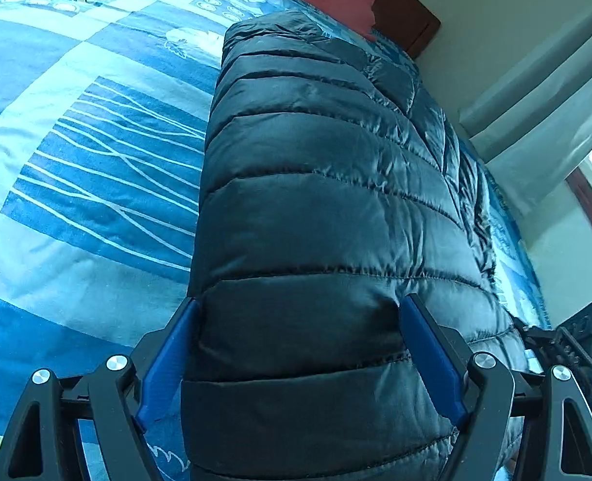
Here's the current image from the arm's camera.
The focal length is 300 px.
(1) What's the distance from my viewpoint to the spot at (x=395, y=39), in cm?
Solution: approx. 133 centimetres
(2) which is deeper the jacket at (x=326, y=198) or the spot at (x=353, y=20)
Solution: the spot at (x=353, y=20)
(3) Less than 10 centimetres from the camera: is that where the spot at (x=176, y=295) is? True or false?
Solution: false
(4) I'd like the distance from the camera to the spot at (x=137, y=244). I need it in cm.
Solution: approx. 15 centimetres
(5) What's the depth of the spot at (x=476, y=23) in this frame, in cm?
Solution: approx. 103 centimetres
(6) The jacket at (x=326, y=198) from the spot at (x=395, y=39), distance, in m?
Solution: approx. 1.73 metres
